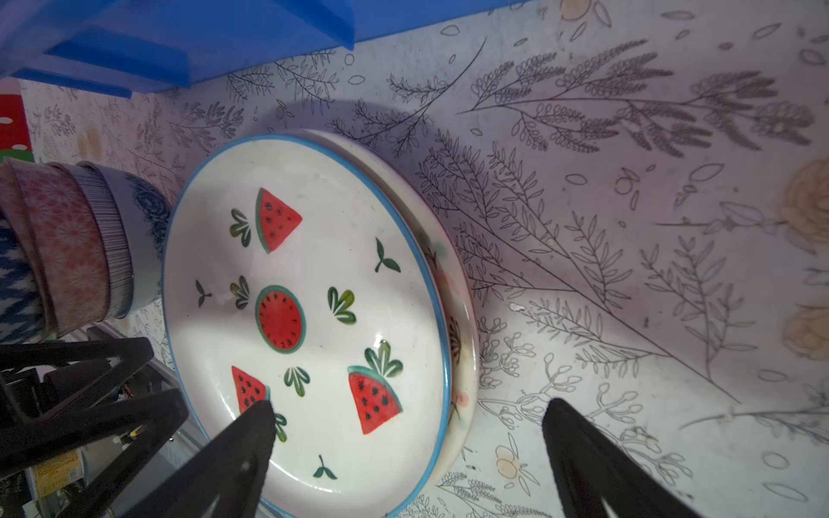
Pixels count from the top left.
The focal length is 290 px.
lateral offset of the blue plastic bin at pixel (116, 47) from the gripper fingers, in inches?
Around 6.1 inches left.
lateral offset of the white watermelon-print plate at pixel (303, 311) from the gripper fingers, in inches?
Around 2.4 inches left.
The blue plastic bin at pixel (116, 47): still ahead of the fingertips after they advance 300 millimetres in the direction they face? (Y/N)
N
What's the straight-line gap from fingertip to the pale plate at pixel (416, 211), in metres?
0.072 metres, roughly.
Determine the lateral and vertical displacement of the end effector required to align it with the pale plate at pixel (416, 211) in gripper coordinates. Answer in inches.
Go 0.2 inches right and 1.9 inches up.
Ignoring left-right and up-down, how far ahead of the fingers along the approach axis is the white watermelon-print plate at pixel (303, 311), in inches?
Around 3.1 inches forward.
